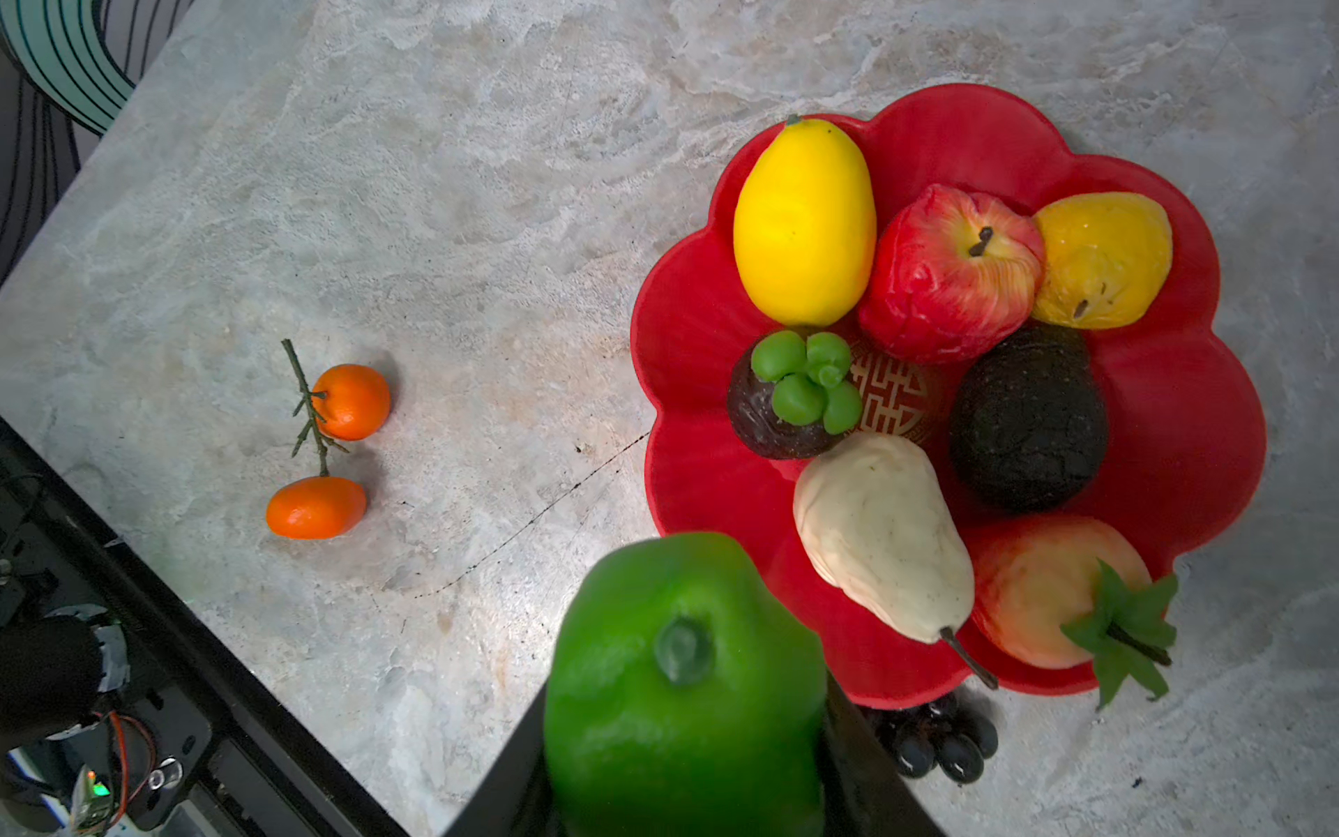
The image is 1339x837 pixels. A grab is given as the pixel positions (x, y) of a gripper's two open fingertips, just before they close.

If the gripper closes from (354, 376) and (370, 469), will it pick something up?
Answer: No

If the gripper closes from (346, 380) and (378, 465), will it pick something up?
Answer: No

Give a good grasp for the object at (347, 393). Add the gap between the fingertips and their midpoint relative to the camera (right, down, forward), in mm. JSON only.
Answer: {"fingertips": [[299, 472], [397, 451]], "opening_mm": 65, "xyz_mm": [-203, 28, 279]}

